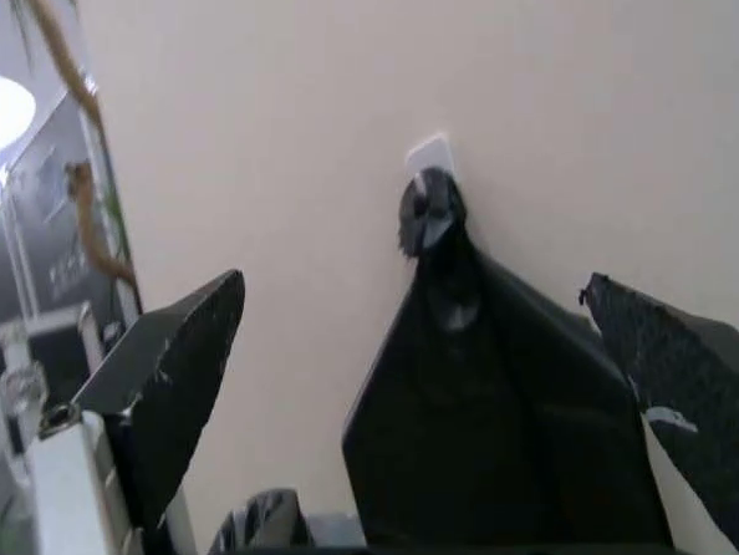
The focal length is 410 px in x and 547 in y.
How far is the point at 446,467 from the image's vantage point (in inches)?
16.63

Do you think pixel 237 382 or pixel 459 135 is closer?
pixel 459 135

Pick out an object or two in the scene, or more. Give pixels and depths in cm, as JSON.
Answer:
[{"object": "wall hook", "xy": [429, 154], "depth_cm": 41.4}]

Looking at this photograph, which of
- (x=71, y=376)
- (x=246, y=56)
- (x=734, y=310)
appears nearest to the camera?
(x=734, y=310)

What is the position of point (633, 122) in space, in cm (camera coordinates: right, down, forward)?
(21.3, -9.3, 32.1)

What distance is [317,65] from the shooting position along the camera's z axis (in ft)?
1.586

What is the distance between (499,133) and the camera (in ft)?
1.244

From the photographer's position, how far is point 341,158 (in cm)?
48.0

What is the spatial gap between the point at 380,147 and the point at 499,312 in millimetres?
188

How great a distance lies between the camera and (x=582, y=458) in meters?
0.321

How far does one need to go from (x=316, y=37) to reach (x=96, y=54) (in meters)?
0.533

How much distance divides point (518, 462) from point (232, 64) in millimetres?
519

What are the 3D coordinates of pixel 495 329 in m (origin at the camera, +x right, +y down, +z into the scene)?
(0.120, 0.037, 0.383)

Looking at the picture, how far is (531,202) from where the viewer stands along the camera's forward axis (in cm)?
36.9

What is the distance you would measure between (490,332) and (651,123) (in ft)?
0.604

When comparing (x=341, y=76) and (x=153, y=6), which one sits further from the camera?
(x=153, y=6)

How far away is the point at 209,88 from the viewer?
0.591 meters

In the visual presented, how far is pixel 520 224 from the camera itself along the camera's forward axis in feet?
1.235
